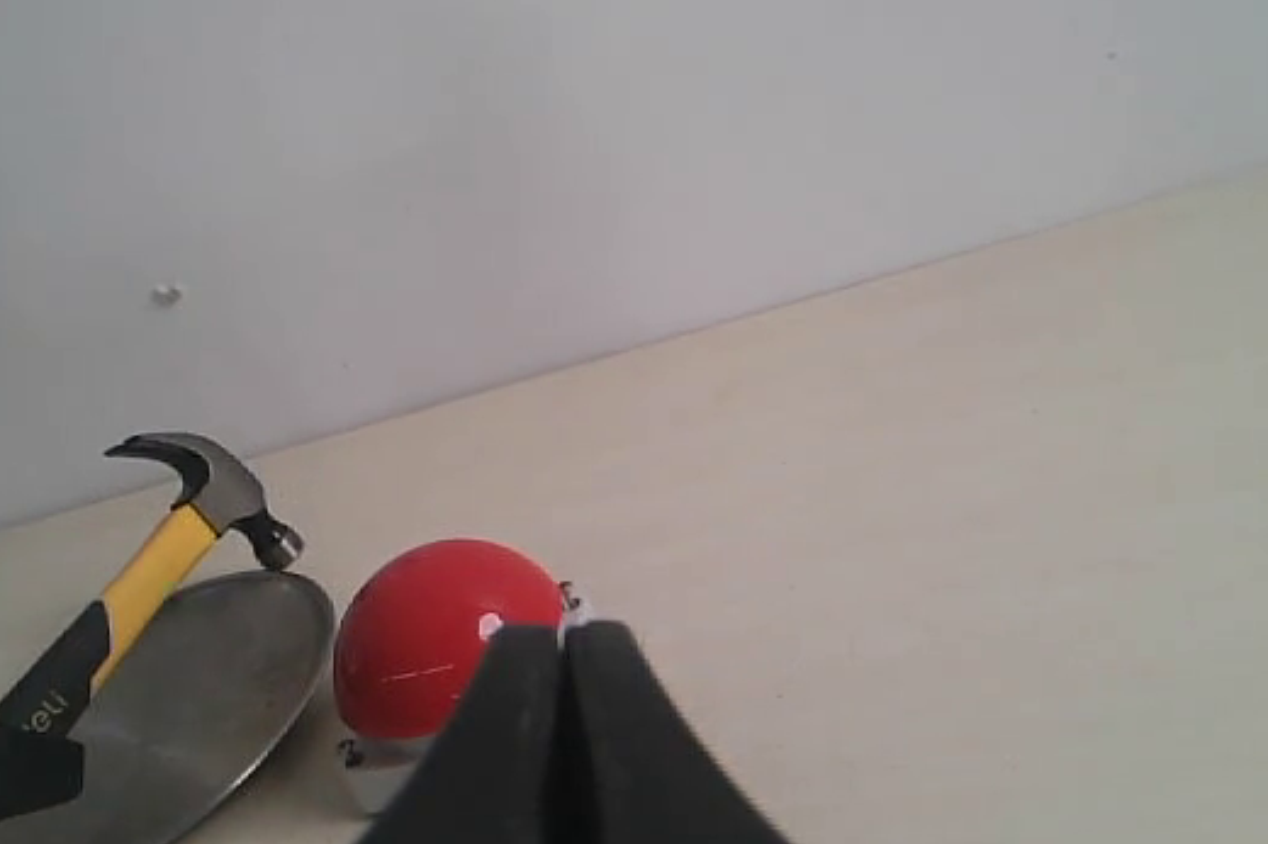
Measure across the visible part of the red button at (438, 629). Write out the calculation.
Real size ≈ 9.0 cm
Opposite edges: (343, 725), (517, 551)
Size in the image = √((517 − 343)² + (725 − 551)²) = 246 px
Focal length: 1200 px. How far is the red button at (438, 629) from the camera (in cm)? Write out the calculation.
Depth = focal length × real size ÷ size in the image = 1200 × 9.0 ÷ 246 = 43.9 cm
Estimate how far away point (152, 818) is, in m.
0.50
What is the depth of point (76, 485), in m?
0.85
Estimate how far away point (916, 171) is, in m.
0.64
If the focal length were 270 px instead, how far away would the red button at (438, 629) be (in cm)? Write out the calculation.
Depth = focal length × real size ÷ size in the image = 270 × 9.0 ÷ 246 = 9.9 cm
